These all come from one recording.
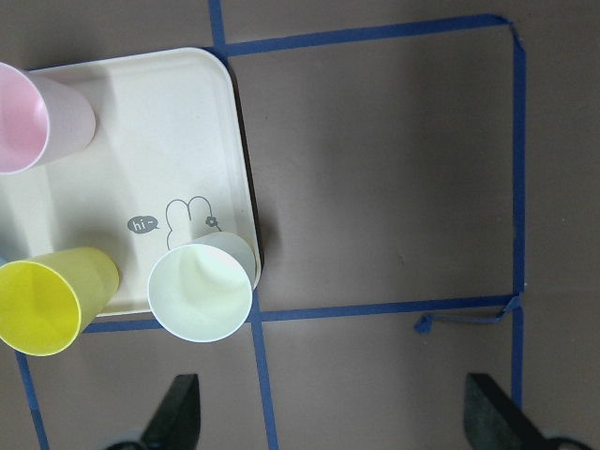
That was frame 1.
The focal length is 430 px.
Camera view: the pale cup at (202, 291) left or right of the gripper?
left
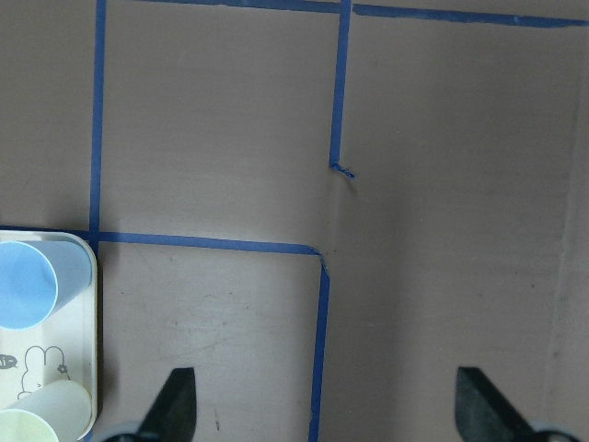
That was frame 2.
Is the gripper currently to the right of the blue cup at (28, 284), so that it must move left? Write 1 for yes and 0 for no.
1
